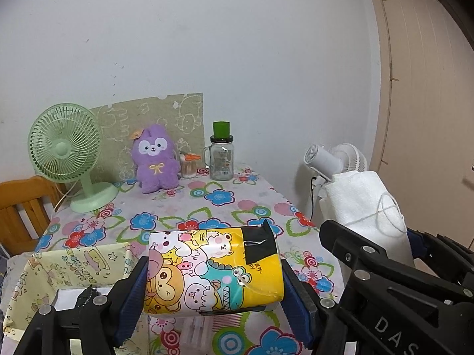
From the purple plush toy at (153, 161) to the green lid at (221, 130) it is 22.5 cm.
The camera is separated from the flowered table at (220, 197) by 57.5 cm.
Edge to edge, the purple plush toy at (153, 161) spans 14.6 cm.
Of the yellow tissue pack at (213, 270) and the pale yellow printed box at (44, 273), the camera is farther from the pale yellow printed box.
